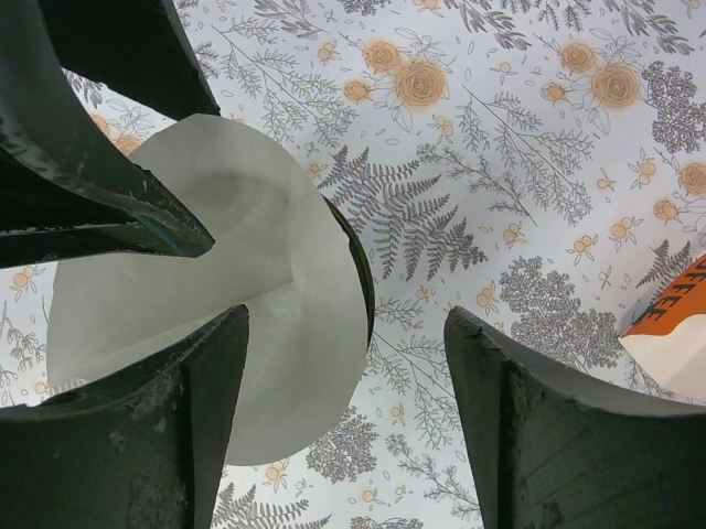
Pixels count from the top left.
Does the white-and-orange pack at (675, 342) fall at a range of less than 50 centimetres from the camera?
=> Yes
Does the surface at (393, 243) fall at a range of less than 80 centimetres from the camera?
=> Yes
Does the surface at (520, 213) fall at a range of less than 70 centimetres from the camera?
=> Yes
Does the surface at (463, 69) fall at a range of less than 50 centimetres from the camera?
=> Yes
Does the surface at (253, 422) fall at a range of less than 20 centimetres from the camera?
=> Yes
